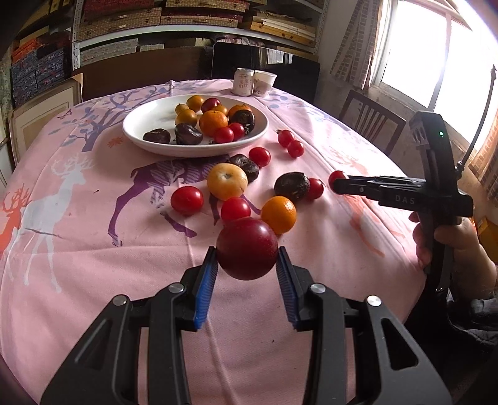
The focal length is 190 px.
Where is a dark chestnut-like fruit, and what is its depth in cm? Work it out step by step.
Pixel: (293, 184)
Opposite edges: (277, 178), (307, 191)
Size in pixels = √((307 - 277)² + (191 - 178)²) = 33 px
Actual size ≈ 4.0 cm
Distance = focal length · actual size / size in pixels = 190 · 4.0 / 33 = 23.0 cm
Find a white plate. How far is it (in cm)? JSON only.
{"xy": [154, 114], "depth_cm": 32.2}
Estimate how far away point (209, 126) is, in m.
0.274
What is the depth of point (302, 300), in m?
0.071
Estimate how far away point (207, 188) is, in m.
0.224
